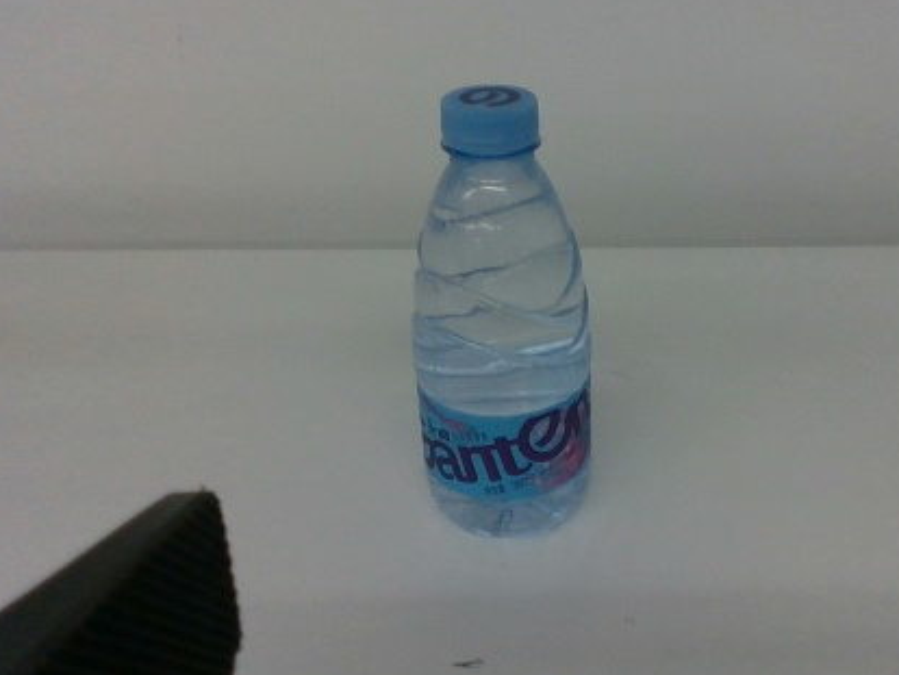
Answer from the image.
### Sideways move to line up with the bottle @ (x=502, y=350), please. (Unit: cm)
left: 2.1 cm

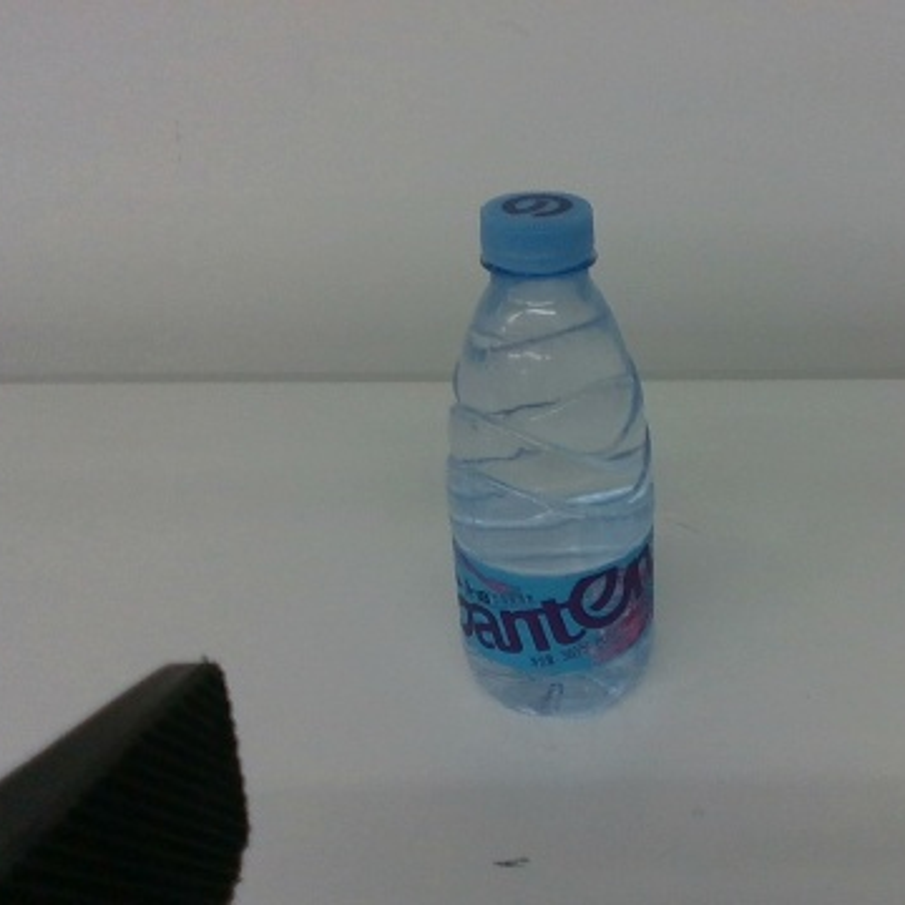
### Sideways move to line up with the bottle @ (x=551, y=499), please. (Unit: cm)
left: 2.1 cm

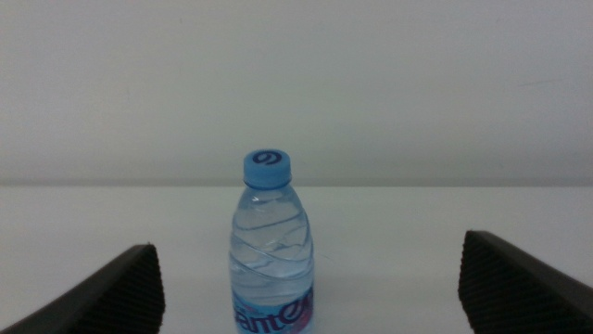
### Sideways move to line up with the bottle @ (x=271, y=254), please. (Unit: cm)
left: 2.2 cm

